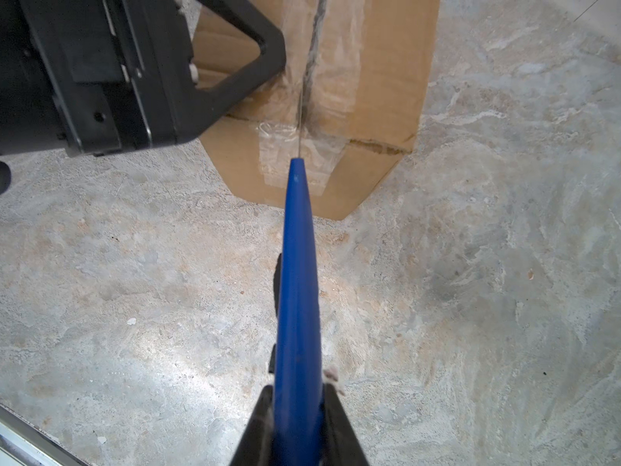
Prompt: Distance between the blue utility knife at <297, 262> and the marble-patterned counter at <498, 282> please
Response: 32.0 cm

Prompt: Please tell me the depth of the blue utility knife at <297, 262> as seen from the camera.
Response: 7.9 cm

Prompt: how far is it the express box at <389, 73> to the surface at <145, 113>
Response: 11.9 cm

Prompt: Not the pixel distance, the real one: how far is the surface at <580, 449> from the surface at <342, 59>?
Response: 43.7 cm

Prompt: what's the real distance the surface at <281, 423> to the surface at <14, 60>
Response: 13.9 cm

